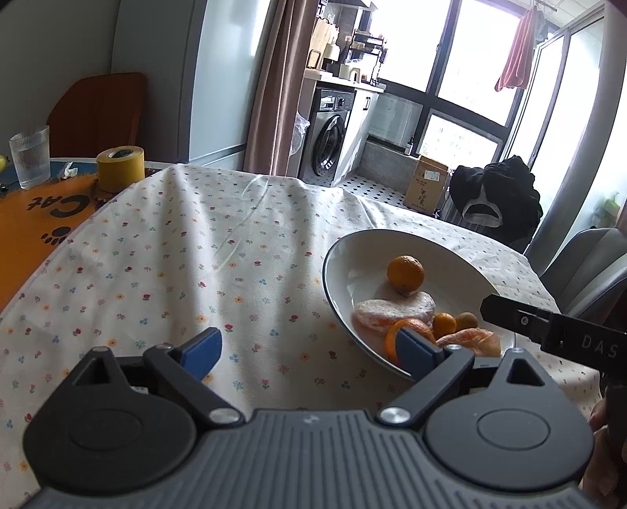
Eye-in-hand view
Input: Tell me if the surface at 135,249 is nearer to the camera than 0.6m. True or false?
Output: true
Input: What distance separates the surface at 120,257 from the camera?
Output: around 25.2cm
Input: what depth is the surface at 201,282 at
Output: around 23.8cm
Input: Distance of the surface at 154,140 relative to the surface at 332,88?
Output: around 110.7cm
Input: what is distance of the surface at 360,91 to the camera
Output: around 186.3cm
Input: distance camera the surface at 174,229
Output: around 29.5cm
